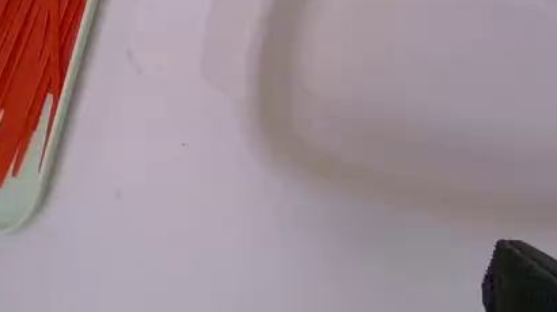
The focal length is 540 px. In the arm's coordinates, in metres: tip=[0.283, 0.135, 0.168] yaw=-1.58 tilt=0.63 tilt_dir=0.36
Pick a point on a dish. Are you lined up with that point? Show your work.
Dish: at (268, 61)
Spot straight below the gripper: (334, 190)
Offset right in the picture ≈ -0.031 m
Offset up in the picture ≈ 0.069 m
Picture right, in the arm's axes = (cos(yaw), sin(yaw)) = (cos(-1.58), sin(-1.58)) = (-0.009, -1.000)
Picture up, in the arm's axes = (-sin(yaw), cos(yaw)) = (1.000, -0.009)
Move = offset right × picture right + offset up × picture up = -0.031 × (-0.009, -1.000) + 0.069 × (1.000, -0.009) = (0.069, 0.030) m
Target = tip + move = (0.283, 0.135) + (0.069, 0.030) = (0.352, 0.165) m
Length of the move = √(0.069² + 0.030²) = 0.075 m
Lined up (within 0.02 m)? 0.075 ≥ 0.02, so no
